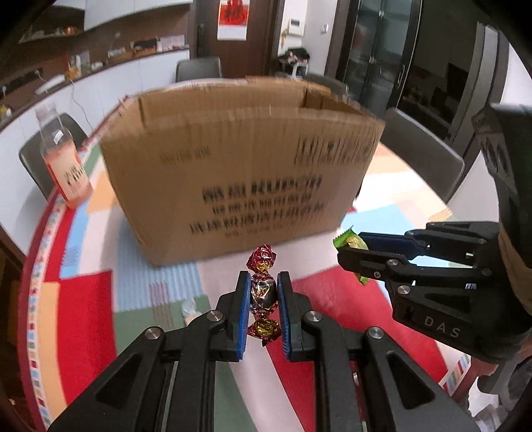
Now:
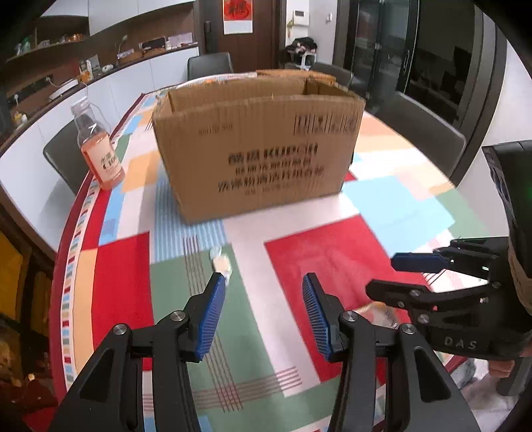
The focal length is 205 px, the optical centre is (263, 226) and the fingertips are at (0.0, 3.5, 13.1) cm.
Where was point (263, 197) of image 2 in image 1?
[248, 240]
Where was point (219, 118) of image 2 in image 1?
[190, 140]
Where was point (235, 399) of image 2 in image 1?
out of view
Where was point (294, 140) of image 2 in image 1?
[293, 172]
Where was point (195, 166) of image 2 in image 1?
[159, 203]
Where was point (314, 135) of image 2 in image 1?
[320, 166]
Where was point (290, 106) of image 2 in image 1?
[293, 127]
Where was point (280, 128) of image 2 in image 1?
[276, 156]
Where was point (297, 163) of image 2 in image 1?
[293, 201]
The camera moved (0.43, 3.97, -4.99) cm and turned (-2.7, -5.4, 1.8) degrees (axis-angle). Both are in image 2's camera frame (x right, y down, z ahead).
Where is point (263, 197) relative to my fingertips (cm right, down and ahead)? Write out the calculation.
In image 1: (248, 240)
Lens distortion: small
Without the rotation = (248, 240) rotated by (2.7, 5.4, -1.8) degrees = (268, 230)
Disparity in y = 230 - 197 = 33 px
Pixels from centre = 230 - 226 = 4 px
Depth = (focal length * move down - pixels from centre * move ahead) / disparity = (205 * 3.97 - 4 * (-4.99)) / 33 = (813.85 - (-19.96)) / 33 = 833.81 / 33 = 25.3 cm
Right of the camera = (x - centre x) * depth / focal length = (263 - 263) * 25.3 / 205 = 0.0 cm
Down from the camera = (y - centre y) * depth / focal length = (197 - 226) * 25.3 / 205 = -3.6 cm
Offset = (right, down, depth) - fingertips = (0.0, -3.6, 25.3) - (0.0, 3.5, 13.1) = (0.0, -7.1, 12.2) cm
Would the fingertips close on that exact spot? no
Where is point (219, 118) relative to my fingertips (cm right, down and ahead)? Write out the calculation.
In image 1: (190, 140)
Lens distortion: too large to triangulate
Estimated depth ~ 16.1 cm
Right of the camera ~ -4.0 cm
Down from the camera ~ -9.6 cm
Offset = (right, down, depth) - fingertips = (-4.0, -9.6, 16.1) - (0.0, 3.5, 13.1) = (-4.0, -13.1, 3.0) cm
Would the fingertips close on that exact spot? no
